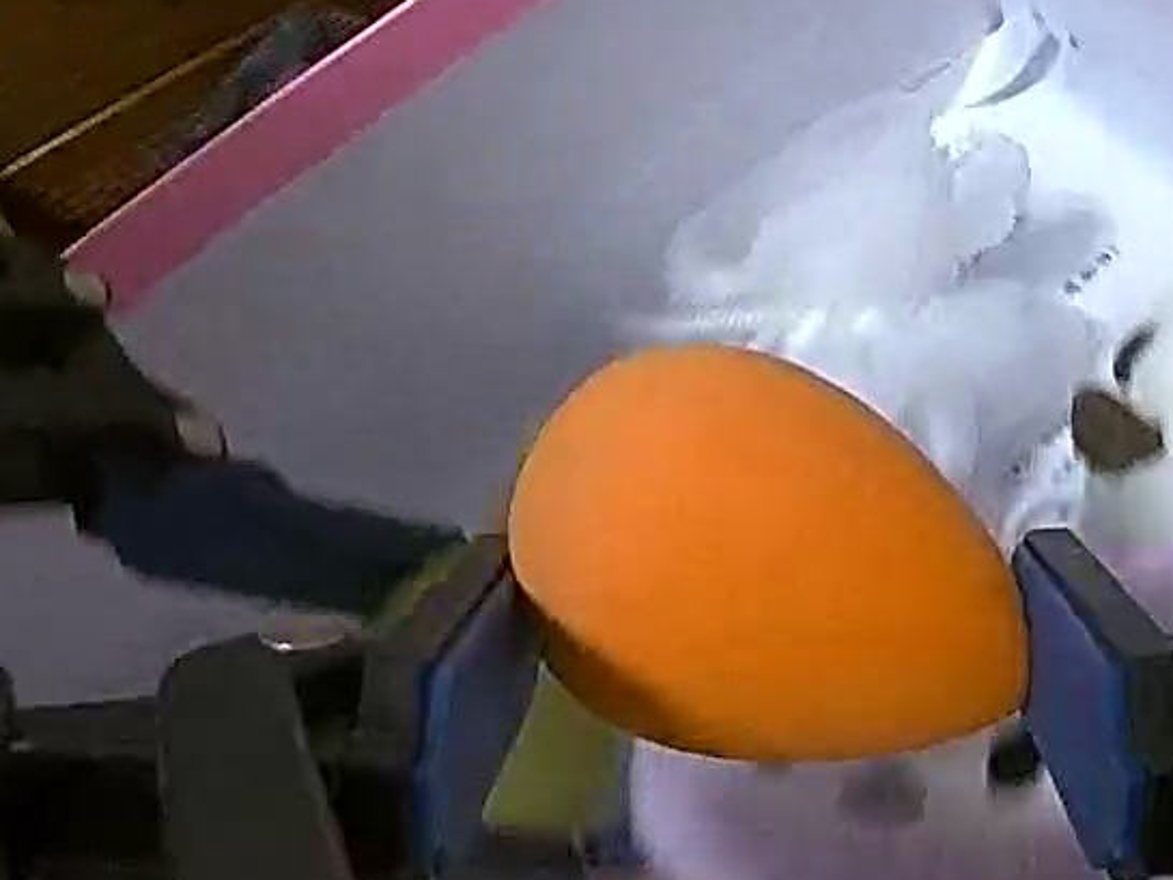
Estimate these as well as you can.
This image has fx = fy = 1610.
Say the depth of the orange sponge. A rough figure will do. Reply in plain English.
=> Roughly 14 centimetres.
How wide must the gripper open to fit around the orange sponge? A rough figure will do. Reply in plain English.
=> roughly 5 centimetres
